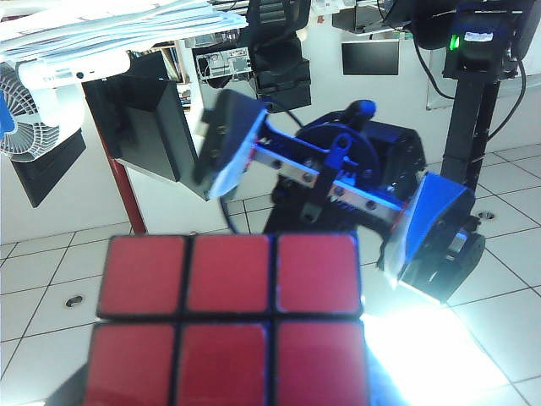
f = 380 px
1. How far away does pixel (x=208, y=207) sit from the point where this was shot?
The camera is 3.67 meters from pixel (x=208, y=207).
2. Calculate the distance from pixel (x=460, y=304) to pixel (x=149, y=204).
Roughly 2.70 meters.
3. How far back from pixel (x=504, y=363) is pixel (x=2, y=336) along the optical axis?
Approximately 0.44 meters.
